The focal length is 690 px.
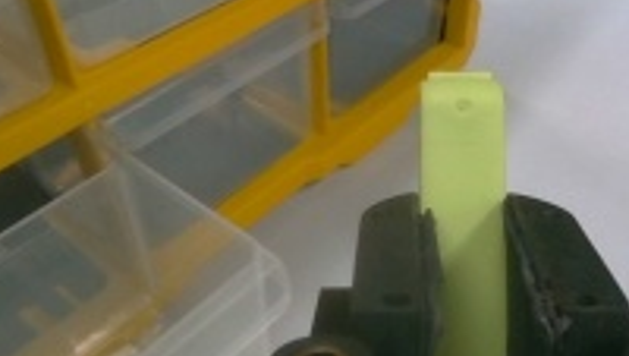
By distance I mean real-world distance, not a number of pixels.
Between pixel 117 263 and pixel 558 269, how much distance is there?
0.683 feet

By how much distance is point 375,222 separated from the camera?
0.304ft

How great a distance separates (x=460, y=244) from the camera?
9.1 centimetres

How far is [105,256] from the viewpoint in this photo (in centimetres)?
25.2

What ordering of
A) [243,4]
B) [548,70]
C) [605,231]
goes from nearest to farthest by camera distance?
[243,4] < [605,231] < [548,70]

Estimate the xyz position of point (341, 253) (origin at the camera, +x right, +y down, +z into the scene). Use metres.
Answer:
(0.014, 0.037, 0.336)

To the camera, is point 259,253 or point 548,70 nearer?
point 259,253

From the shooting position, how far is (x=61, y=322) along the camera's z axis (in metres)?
0.25

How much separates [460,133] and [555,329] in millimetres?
30

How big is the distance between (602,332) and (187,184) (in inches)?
9.82

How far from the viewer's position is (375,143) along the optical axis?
0.39 metres

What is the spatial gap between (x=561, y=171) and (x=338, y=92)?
0.441 ft

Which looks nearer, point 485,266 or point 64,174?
point 485,266

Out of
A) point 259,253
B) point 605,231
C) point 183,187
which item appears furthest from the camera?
point 605,231

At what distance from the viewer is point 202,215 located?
21.7cm

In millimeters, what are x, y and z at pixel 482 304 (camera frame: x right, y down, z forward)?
(23, 17, 90)

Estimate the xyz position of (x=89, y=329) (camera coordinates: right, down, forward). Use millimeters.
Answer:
(-84, 57, 267)

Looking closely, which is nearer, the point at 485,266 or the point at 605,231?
the point at 485,266

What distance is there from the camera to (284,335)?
0.30m

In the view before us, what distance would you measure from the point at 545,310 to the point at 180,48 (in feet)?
0.69

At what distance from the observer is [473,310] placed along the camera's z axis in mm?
90

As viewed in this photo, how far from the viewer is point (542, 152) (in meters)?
0.39
